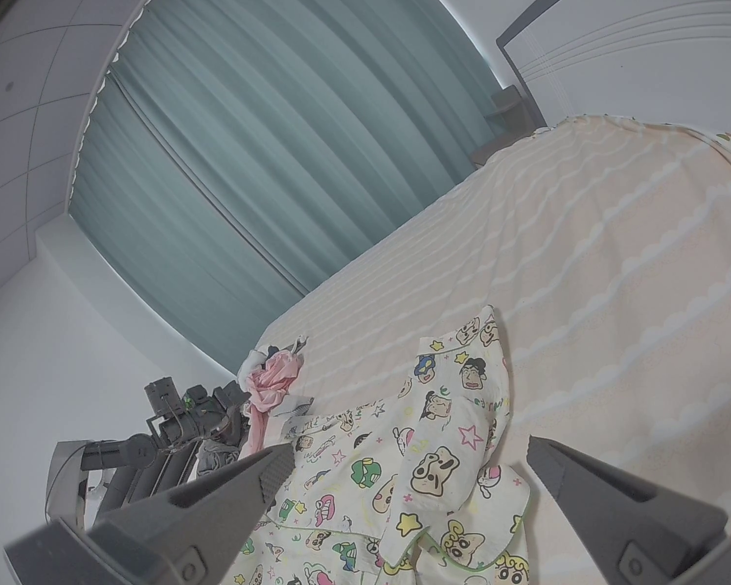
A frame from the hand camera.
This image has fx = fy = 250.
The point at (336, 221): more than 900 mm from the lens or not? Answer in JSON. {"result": true}
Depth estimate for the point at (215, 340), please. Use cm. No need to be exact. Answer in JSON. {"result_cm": 233}
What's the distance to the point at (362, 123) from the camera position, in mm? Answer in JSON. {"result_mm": 1229}
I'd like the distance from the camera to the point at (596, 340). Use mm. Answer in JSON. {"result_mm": 193}
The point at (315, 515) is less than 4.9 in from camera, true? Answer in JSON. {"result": false}
